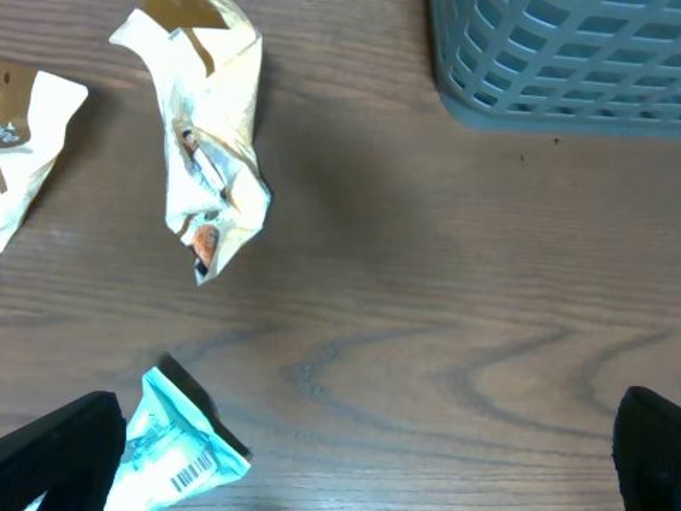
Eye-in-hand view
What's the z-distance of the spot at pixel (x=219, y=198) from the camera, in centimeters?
29.4

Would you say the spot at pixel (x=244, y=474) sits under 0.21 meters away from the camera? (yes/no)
No

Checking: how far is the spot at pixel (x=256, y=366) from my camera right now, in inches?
12.3

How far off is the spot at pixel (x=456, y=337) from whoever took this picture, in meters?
0.335

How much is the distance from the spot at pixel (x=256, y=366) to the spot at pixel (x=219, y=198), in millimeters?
116

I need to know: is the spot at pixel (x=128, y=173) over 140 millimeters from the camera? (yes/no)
Yes

